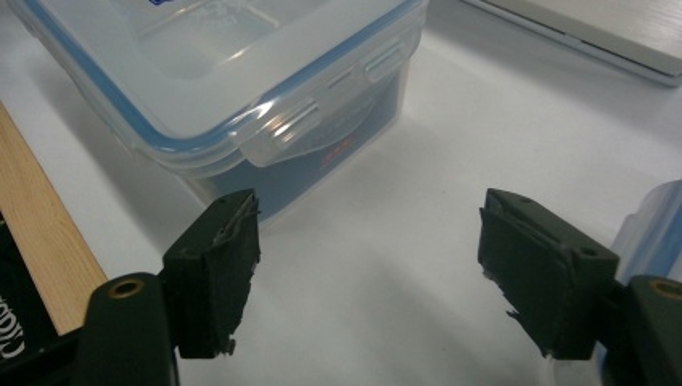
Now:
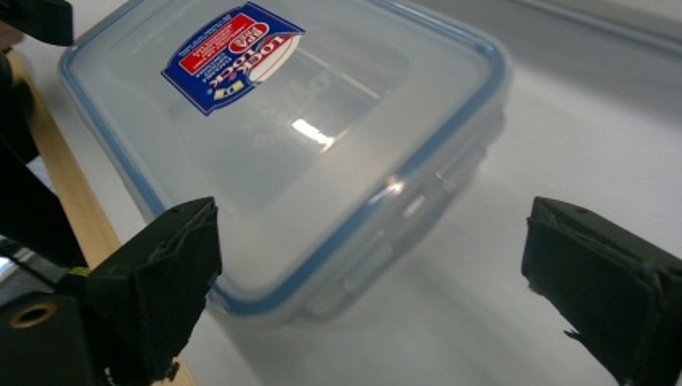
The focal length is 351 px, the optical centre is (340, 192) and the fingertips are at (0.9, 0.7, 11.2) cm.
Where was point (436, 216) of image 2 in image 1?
[362, 135]
